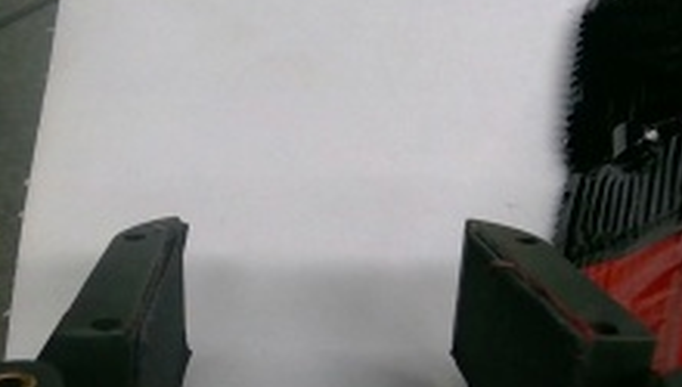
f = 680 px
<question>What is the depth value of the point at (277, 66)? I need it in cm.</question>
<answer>16</answer>
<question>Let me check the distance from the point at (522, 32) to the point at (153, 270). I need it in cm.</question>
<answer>13</answer>
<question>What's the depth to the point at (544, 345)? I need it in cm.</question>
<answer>8</answer>
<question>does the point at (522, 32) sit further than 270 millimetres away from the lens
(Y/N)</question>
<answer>N.</answer>
